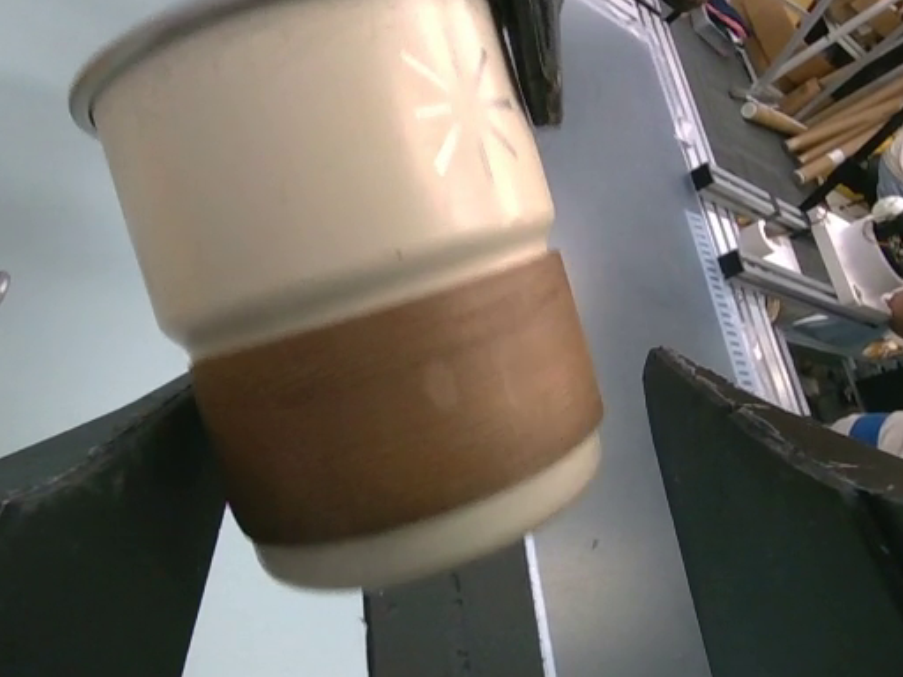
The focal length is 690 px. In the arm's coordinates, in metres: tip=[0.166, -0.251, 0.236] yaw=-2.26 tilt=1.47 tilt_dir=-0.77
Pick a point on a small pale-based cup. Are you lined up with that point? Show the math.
Small pale-based cup: pixel (316, 136)
Spot straight below the gripper: (140, 548)
Gap right in the picture ~ -0.055 m, ignoring height (the point only appears right of the landing spot because of the viewpoint)
Gap up in the picture ~ 0.000 m
Picture right, in the arm's axes = (cos(yaw), sin(yaw)) = (cos(-2.26), sin(-2.26)) = (-0.636, -0.772)
Picture up, in the arm's axes = (-sin(yaw), cos(yaw)) = (0.772, -0.636)
Move = gap right * picture right + gap up * picture up = -0.055 * (-0.636, -0.772) + 0.000 * (0.772, -0.636) = (0.035, 0.042) m
Target = tip + move = (0.166, -0.251) + (0.035, 0.042) = (0.201, -0.209) m
Length of the move = sqrt(0.035**2 + 0.042**2) = 0.055 m
Lined up (within 0.02 m)? 0.055 >= 0.02, so no
